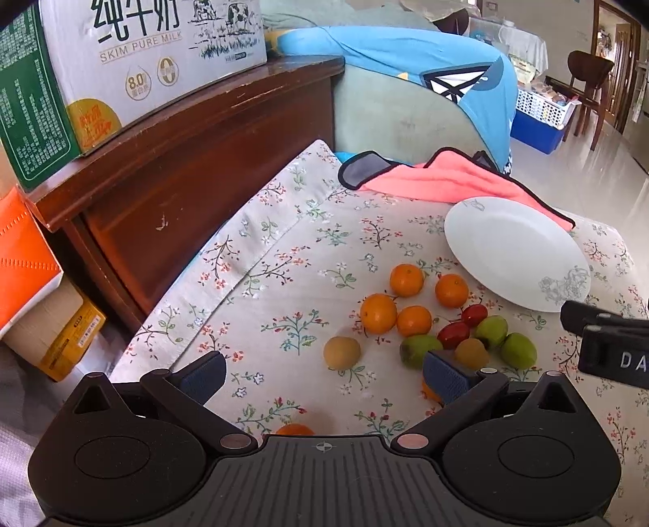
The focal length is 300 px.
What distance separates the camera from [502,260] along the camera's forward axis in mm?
306

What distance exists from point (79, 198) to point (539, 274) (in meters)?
0.45

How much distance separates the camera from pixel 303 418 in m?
0.21

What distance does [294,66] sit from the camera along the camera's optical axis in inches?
13.32

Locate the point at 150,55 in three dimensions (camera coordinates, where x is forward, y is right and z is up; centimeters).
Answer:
(18.5, -16.0, 20.7)

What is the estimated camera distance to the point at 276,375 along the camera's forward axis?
0.777 ft

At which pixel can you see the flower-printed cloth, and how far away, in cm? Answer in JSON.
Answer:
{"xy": [284, 260], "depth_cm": 32.7}

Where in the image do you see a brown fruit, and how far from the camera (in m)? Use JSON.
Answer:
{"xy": [471, 351], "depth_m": 0.216}

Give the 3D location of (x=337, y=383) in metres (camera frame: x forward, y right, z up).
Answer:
(0.231, 0.010, -0.081)

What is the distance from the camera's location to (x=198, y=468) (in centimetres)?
4.9

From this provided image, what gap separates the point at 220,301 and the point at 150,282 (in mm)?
77

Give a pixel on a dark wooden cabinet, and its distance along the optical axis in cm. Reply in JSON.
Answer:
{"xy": [195, 162], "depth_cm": 26.8}

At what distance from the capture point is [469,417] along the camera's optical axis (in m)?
0.07

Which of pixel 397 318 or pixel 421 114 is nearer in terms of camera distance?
pixel 397 318

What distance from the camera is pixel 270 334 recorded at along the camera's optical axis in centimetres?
26.4

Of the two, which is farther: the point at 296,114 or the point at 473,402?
the point at 296,114

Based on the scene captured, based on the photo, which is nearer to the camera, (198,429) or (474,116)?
(198,429)

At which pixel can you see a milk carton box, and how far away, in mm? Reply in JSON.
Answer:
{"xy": [134, 69], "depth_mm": 175}

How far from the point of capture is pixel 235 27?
0.914ft

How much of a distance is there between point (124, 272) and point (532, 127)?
1965 millimetres

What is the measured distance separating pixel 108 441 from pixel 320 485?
5.0 cm
